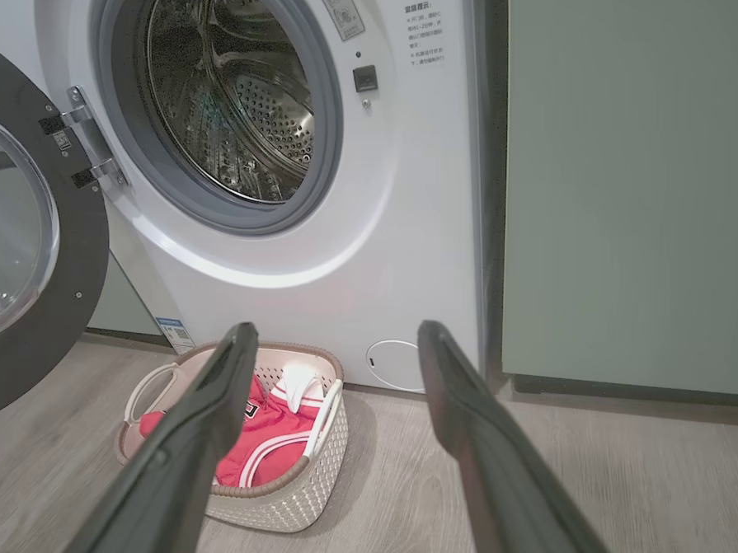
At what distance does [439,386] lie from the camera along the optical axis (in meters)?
0.088

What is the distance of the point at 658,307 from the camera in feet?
1.549

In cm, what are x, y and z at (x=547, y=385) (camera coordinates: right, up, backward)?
(26.5, -16.3, -61.0)

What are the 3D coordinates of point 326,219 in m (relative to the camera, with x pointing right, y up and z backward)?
(-0.057, 0.075, -0.540)

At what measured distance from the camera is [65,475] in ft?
2.187

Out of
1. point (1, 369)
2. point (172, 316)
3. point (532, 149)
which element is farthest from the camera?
point (172, 316)

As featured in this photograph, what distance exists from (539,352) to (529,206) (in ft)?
0.707

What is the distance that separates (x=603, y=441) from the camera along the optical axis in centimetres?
57.8

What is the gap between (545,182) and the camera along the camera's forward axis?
1.411ft

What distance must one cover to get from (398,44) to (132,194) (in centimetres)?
47.6

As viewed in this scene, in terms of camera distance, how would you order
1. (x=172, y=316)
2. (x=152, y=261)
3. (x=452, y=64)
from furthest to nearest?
(x=172, y=316) > (x=152, y=261) > (x=452, y=64)

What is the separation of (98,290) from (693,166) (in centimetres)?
73.9

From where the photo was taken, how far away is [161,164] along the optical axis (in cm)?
59.5

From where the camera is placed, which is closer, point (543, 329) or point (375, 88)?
point (375, 88)

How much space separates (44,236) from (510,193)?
0.589 meters

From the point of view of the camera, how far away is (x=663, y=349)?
50.1cm

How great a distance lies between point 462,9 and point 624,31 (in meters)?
0.132

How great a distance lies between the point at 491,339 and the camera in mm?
600

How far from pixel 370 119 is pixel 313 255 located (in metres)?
0.207

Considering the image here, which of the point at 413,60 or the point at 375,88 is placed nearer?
the point at 413,60

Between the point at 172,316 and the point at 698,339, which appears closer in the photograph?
the point at 698,339

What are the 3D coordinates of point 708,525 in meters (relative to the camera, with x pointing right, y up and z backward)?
(0.400, -0.292, -0.465)

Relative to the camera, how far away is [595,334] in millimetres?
516
